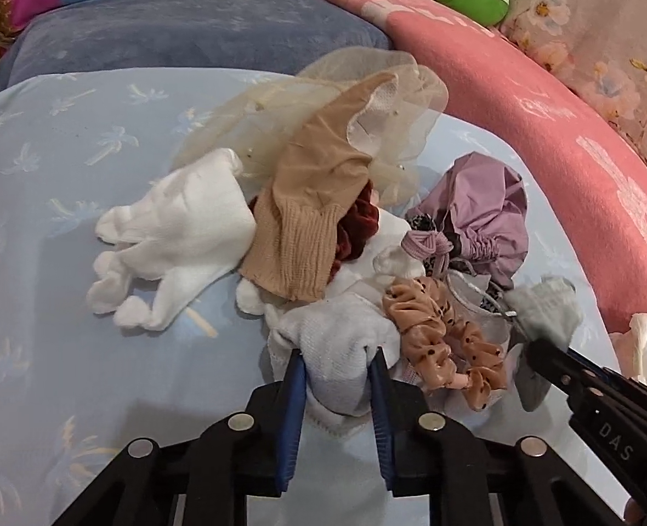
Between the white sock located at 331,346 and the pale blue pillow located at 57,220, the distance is 201 millimeters.
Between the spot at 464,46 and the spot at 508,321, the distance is 581 millimeters.
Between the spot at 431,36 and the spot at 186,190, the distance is 594 millimeters.
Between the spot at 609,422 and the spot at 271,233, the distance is 174 millimeters.
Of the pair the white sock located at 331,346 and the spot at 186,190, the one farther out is the spot at 186,190.
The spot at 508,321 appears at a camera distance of 171 millimeters.
